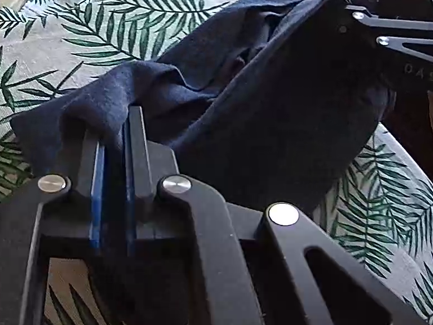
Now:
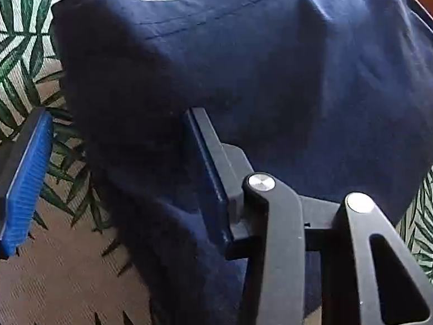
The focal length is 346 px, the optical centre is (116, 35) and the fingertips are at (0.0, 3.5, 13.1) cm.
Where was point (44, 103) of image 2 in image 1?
[1, 140]
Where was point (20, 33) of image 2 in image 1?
out of view
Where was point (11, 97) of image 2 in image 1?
out of view
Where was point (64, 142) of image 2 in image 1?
[17, 166]
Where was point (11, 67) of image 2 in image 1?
out of view
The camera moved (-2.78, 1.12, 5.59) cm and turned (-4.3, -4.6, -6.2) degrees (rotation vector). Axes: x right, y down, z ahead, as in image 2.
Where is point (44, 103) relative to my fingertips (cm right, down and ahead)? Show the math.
In image 1: (1, 140)
Lens distortion: too large to triangulate
Depth by eye ≈ 15.0 cm
Right of the camera = (x - centre x) × depth / focal length = (44 - 116) × 15.0 / 346 = -3.1 cm
Down from the camera = (y - centre y) × depth / focal length = (103 - 35) × 15.0 / 346 = 2.9 cm
Offset = (right, down, depth) - fingertips = (-3.1, 2.9, 15.0) - (0.0, 3.5, 13.1) = (-3.1, -0.6, 1.9) cm
If I closed now, would that point be between the fingertips? no
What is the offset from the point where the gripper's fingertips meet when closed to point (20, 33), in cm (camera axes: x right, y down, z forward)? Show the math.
In image 1: out of view, so can't triangulate
Depth by eye ≈ 17.2 cm
Right of the camera = (x - centre x) × depth / focal length = (20 - 116) × 17.2 / 346 = -4.8 cm
Down from the camera = (y - centre y) × depth / focal length = (33 - 35) × 17.2 / 346 = -0.1 cm
Offset = (right, down, depth) - fingertips = (-4.8, -0.1, 17.2) - (0.0, 3.5, 13.1) = (-4.8, -3.6, 4.1) cm
If I closed now, would that point be between the fingertips? no
